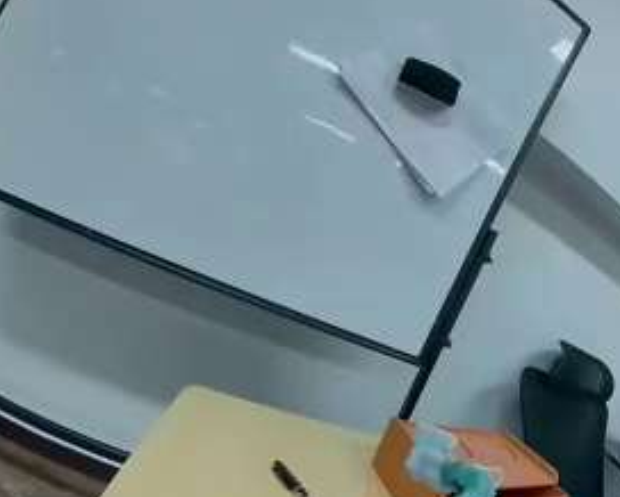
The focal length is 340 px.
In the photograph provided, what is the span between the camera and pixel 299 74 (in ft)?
2.086

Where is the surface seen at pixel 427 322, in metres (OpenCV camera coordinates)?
(0.227, 0.143, 0.651)

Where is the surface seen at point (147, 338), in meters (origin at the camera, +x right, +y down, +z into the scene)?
(-0.459, 0.223, 0.976)

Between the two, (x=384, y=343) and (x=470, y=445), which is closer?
(x=470, y=445)

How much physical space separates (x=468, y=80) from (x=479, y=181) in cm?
20.0

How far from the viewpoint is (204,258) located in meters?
0.663

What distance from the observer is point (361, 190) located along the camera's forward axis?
0.642m

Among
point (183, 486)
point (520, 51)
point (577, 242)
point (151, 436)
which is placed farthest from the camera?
point (577, 242)

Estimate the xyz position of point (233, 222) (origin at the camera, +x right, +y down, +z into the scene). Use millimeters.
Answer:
(-134, -47, 657)

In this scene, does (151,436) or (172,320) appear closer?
(151,436)

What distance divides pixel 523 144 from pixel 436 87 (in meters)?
0.215

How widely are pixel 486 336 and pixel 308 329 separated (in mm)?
534

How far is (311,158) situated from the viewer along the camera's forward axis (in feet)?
2.109

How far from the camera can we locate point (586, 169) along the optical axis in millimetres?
750

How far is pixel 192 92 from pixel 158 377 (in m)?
0.732

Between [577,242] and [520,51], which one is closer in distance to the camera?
[520,51]

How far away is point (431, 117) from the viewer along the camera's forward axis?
0.625m

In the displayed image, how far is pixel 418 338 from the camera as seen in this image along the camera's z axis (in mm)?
654

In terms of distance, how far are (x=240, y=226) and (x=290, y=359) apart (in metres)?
0.456

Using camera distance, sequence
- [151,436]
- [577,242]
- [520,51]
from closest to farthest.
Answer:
1. [151,436]
2. [520,51]
3. [577,242]

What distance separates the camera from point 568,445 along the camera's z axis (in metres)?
0.722

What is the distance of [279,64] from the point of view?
0.637m

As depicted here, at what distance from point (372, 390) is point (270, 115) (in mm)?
751
